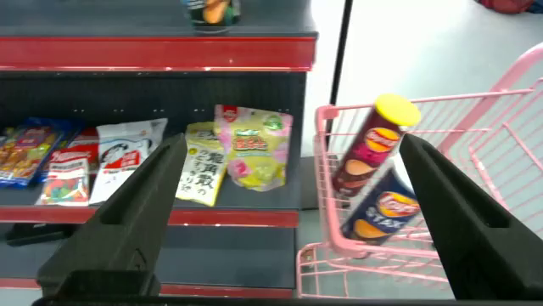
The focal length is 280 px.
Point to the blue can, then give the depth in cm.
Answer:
(382, 212), 36.7 cm

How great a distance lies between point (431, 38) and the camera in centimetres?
228.2

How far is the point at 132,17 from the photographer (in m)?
0.384

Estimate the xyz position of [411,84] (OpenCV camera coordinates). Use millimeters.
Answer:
(959, -480, 1938)

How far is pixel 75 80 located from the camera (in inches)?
29.40

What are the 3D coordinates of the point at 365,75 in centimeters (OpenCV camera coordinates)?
(66.5, -56.2, 199.9)

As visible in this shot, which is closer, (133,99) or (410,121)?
(410,121)

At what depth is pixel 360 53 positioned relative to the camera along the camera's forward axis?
2.161 metres

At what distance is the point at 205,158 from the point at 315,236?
60.5 centimetres

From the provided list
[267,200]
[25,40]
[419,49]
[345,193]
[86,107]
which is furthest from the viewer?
[419,49]

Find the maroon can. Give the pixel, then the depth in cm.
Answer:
[373,144], 45.3 cm

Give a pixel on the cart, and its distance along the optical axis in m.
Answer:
(339, 246), 0.365 m

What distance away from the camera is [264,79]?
28.54 inches

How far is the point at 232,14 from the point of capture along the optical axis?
334mm

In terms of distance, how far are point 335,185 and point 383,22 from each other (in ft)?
7.817

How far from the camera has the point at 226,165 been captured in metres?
0.678

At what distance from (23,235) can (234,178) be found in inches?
34.98

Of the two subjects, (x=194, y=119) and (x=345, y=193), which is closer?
(x=345, y=193)

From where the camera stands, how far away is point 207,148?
74.6 cm

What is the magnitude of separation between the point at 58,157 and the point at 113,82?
0.767 ft
